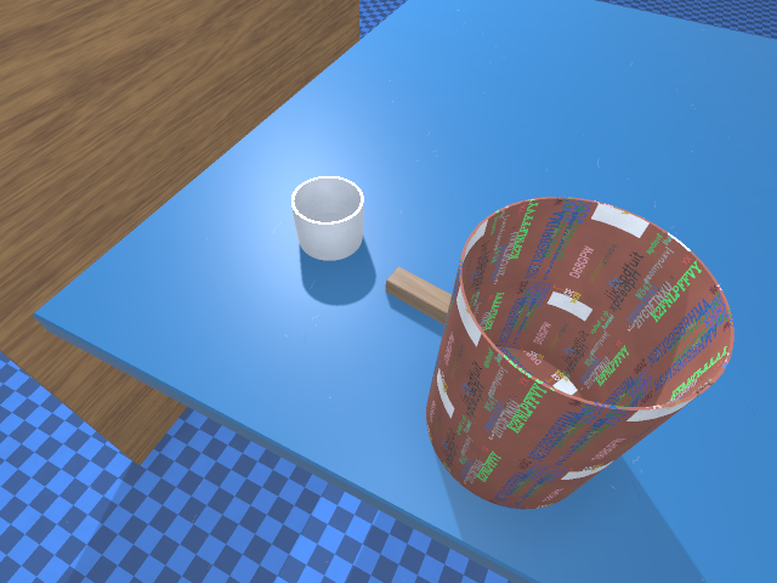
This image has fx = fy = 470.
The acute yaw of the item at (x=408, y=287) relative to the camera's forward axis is 59 degrees.
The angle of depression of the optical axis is 52 degrees.
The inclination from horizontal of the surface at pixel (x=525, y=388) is 90 degrees.
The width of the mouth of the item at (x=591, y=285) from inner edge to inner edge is 130 millimeters.
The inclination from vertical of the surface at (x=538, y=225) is 0 degrees.
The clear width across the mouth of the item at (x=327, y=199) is 63 millimeters.
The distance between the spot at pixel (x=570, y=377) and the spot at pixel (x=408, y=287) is 156 millimeters.
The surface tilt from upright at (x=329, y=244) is 2 degrees.
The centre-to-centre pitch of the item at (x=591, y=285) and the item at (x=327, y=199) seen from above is 248 millimeters.
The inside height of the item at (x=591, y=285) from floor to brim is 167 millimeters.
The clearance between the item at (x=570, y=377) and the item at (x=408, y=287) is 30 millimeters.
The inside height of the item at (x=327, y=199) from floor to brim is 45 millimeters.
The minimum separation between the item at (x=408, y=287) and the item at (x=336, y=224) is 53 millimeters.
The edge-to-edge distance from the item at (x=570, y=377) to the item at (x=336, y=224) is 148 millimeters.
